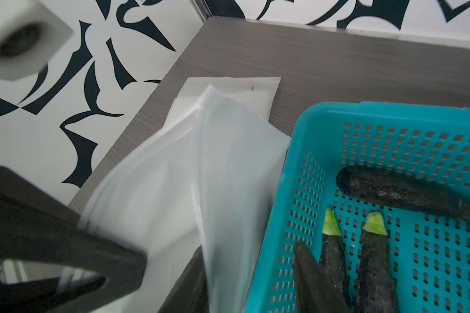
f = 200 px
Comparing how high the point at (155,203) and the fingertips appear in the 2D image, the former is higher.
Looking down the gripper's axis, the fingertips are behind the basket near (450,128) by 10.4 centimeters.
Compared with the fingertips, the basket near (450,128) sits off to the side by 17.1 centimeters right.
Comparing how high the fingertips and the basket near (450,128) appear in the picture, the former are lower.
